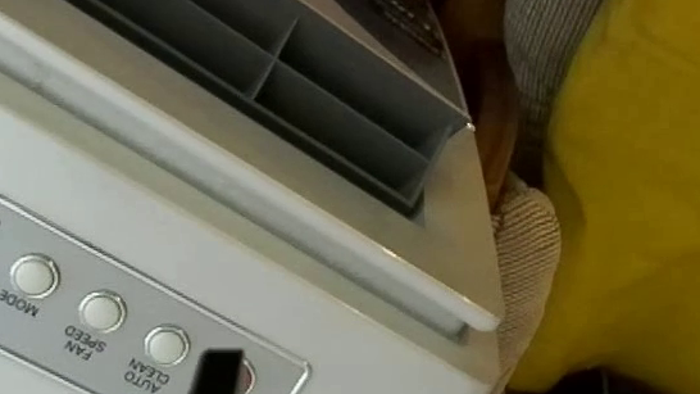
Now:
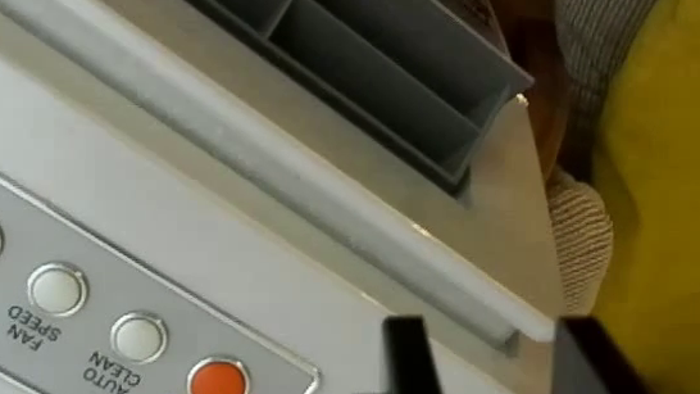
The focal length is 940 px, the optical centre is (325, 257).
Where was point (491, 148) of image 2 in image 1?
[441, 173]
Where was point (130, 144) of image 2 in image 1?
[153, 196]
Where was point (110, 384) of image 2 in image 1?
[146, 383]
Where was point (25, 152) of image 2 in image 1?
[73, 207]
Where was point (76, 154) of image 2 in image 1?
[112, 206]
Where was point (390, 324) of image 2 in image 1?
moved
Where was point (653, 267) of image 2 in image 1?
[601, 258]
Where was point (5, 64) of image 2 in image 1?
[56, 142]
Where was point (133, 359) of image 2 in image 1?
[163, 363]
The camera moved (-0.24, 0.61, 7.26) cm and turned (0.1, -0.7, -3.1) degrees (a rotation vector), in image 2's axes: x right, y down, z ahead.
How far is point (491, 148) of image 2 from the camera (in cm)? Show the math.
Match in image 1: (441, 173)
Lens distortion: small
Corrected for the turn = (441, 173) rotated by (-0.1, 0.7, 3.1) degrees = (457, 181)
Disparity in x = 457 − 491 = -34 px
Pixels from centre = 457 − 325 = 132 px
Depth = (focal length × move right − pixels from centre × move ahead) / disparity = (940 × (-0.24) − 132 × 7.26) / (-34) = (-225.6 − 958.32) / (-34) = -1183.92 / (-34) = 34.8 cm
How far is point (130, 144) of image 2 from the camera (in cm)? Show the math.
Match in image 1: (153, 196)
Lens distortion: small
Corrected for the turn = (153, 196) rotated by (-0.1, 0.7, 3.1) degrees = (168, 189)
Disparity in y = 189 − 144 = 45 px
Pixels from centre = 189 − 257 = -68 px
Depth = (focal length × move down − pixels from centre × move ahead) / disparity = (940 × 0.61 − (-68) × 7.26) / 45 = (573.4 − (-493.68)) / 45 = 1067.08 / 45 = 23.7 cm
